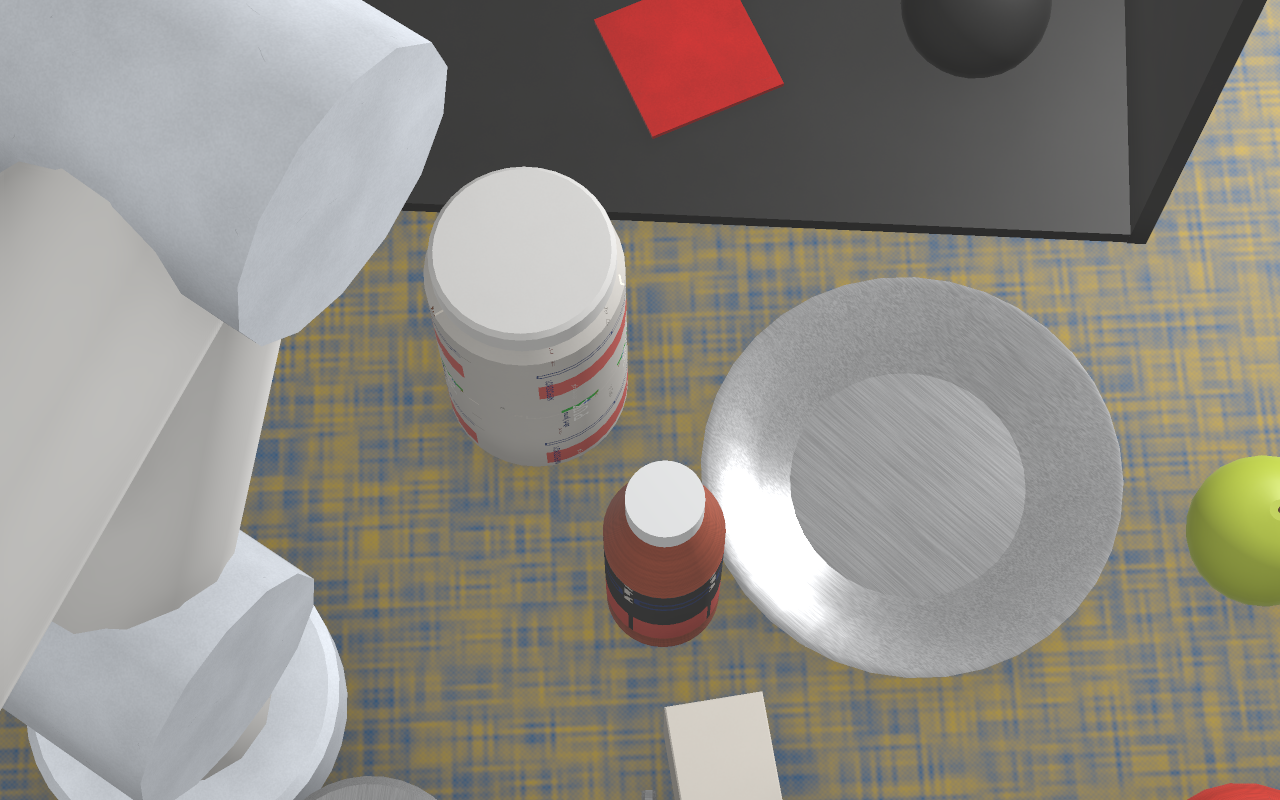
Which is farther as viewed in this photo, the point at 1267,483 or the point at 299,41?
the point at 1267,483

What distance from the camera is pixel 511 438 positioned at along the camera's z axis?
0.972 meters

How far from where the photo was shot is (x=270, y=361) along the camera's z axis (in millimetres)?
716

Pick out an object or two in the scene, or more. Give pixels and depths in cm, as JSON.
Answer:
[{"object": "bottle", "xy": [663, 555], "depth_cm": 88.0}, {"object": "tile", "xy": [687, 59], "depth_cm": 106.4}]

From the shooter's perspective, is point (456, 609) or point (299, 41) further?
point (456, 609)

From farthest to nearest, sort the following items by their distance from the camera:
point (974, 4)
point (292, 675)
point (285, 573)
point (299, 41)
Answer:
point (974, 4), point (292, 675), point (285, 573), point (299, 41)

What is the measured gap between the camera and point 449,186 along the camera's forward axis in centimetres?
104.6

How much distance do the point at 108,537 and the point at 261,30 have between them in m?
0.200

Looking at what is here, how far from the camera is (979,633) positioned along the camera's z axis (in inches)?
38.12

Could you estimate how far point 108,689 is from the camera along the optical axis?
767 mm

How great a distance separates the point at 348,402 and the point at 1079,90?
36.0 centimetres

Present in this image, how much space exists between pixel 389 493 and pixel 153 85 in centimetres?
41.8

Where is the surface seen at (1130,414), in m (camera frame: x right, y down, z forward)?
(0.214, 0.006, 1.017)

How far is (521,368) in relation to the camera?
89.1 centimetres

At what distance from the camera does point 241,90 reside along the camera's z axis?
60.2 centimetres

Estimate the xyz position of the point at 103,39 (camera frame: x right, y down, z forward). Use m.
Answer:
(-0.140, -0.094, 0.609)

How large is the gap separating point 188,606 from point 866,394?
0.357 meters

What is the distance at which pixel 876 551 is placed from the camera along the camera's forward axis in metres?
0.991
